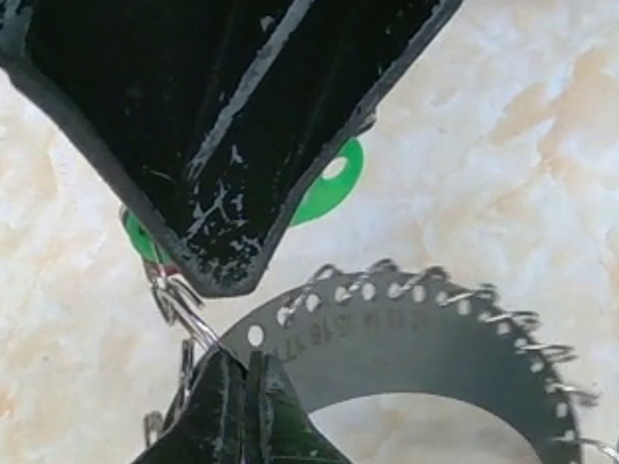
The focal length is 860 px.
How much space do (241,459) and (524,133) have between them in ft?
0.743

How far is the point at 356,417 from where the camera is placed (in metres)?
0.262

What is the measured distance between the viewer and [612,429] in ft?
0.783

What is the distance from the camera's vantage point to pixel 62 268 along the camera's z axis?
1.085ft

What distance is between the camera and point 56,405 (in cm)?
29.6

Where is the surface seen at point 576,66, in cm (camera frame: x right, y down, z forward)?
(9.3, -5.8, 31.2)

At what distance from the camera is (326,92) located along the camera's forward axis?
0.460ft

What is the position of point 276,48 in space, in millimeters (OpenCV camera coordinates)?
(-5, -25, 120)

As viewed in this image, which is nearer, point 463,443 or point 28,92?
point 28,92

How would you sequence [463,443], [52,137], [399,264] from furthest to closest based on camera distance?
[52,137] → [399,264] → [463,443]

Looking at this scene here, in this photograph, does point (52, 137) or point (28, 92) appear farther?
point (52, 137)

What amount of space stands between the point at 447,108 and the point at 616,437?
134mm

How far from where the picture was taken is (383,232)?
0.297 metres

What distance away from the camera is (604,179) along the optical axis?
0.930 ft

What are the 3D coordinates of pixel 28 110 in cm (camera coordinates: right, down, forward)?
(-13.1, -5.7, 39.2)

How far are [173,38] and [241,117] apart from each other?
0.065ft

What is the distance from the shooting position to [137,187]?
13.3 centimetres

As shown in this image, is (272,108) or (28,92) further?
(272,108)

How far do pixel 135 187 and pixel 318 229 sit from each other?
17.6 centimetres

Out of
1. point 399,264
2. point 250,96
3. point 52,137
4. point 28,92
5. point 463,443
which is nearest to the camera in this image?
point 28,92

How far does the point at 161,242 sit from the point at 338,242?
6.24 inches

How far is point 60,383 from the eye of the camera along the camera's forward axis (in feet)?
0.985

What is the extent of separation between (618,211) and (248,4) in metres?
0.188
